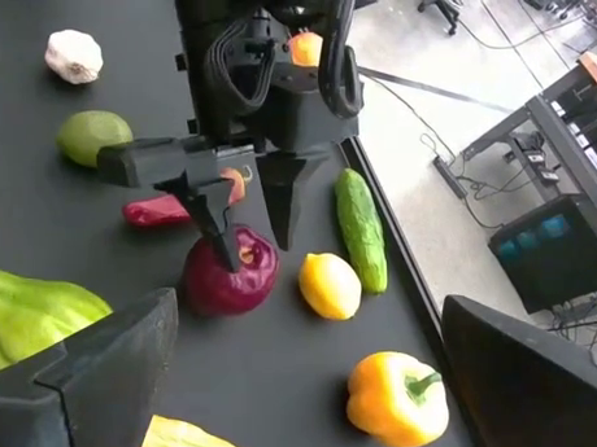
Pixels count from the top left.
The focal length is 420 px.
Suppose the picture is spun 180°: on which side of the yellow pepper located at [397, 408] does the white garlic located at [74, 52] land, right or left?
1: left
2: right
2
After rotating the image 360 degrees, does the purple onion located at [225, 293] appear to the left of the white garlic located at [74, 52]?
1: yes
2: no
2
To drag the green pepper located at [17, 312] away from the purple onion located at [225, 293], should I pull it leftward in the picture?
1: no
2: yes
2
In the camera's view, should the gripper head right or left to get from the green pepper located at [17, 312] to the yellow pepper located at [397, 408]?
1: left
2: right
2
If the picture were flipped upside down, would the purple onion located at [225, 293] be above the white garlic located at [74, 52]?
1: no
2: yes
2
